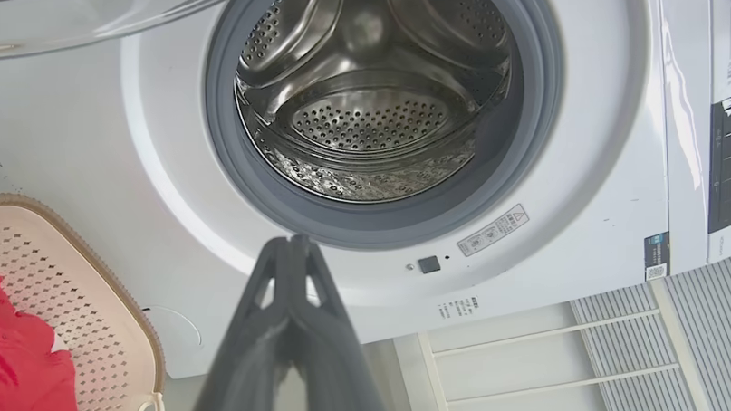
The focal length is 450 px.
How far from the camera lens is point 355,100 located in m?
0.819

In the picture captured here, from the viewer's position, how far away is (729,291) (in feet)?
5.062

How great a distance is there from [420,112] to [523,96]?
1.261 ft

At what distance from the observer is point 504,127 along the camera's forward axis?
1.577 ft

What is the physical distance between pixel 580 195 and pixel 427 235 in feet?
0.528

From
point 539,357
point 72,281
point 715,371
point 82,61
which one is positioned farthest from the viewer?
point 539,357

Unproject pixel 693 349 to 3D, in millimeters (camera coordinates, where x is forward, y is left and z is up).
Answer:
(1539, -1047, -466)

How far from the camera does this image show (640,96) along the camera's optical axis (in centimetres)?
42.7

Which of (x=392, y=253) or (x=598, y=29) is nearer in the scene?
(x=598, y=29)

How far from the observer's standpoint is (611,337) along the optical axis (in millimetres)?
1767

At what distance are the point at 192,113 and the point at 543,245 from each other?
405mm

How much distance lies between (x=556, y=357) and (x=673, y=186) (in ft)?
5.248

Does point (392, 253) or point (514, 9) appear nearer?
point (514, 9)

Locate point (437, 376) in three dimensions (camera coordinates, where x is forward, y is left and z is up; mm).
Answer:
(2038, -320, -770)

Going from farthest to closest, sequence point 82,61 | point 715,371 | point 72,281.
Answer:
1. point 715,371
2. point 72,281
3. point 82,61

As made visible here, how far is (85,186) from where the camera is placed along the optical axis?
1.555 feet

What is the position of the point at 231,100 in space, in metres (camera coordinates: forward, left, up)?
(0.443, 0.136, 0.107)

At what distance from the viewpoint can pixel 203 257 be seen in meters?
0.532

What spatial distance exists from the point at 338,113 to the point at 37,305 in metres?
0.567

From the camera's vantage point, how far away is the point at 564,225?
50.6cm

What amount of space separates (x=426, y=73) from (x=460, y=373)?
5.180 feet

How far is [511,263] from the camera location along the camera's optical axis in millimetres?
537

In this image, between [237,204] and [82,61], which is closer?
[82,61]
